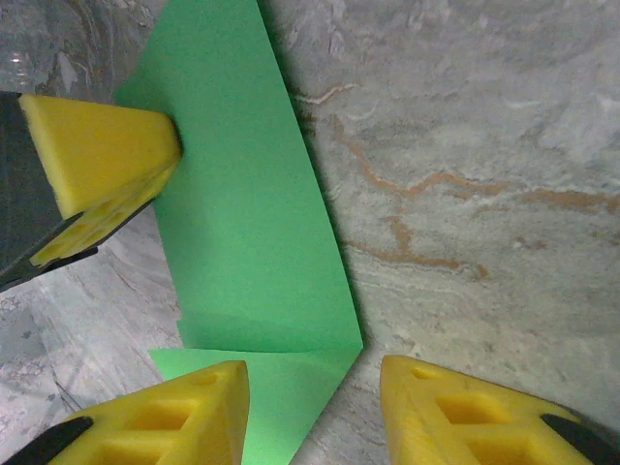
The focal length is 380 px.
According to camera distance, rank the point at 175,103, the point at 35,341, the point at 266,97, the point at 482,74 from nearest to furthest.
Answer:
the point at 482,74
the point at 266,97
the point at 175,103
the point at 35,341

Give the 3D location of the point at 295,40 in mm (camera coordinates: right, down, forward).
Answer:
(-3, -43, 84)

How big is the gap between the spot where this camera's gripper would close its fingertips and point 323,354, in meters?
0.013

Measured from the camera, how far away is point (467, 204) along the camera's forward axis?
0.068m

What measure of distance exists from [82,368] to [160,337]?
284 mm

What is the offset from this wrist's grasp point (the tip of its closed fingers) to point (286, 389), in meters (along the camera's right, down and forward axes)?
(-0.009, 0.016, 0.031)

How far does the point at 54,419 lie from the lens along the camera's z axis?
63.7 centimetres

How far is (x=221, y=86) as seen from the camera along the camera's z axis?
10.4cm

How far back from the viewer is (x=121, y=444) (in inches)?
2.27

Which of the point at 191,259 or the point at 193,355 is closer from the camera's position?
the point at 191,259

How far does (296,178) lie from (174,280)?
0.095 meters

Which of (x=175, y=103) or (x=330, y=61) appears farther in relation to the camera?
(x=175, y=103)

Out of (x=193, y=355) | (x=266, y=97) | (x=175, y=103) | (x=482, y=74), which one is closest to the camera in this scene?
(x=482, y=74)

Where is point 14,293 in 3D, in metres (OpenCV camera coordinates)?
(-0.482, 0.098, 0.607)

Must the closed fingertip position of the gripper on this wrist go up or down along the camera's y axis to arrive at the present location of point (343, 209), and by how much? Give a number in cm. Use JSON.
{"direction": "up", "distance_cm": 4.1}

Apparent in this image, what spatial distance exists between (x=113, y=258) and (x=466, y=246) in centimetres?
20.9

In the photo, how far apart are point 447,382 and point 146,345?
199 mm

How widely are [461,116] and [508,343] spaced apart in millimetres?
42

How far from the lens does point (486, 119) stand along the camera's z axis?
6.2 centimetres

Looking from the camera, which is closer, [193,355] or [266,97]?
[266,97]

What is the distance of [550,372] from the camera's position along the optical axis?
66 millimetres

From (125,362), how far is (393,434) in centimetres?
24.9

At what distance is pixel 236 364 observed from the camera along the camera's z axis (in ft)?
0.280

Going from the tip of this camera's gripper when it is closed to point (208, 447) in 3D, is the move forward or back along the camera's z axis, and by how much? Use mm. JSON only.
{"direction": "back", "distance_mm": 33}

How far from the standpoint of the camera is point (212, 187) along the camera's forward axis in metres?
0.121

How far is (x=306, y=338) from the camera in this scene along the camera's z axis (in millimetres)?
109

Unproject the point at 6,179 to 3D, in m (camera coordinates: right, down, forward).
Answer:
(-0.084, -0.015, 0.103)
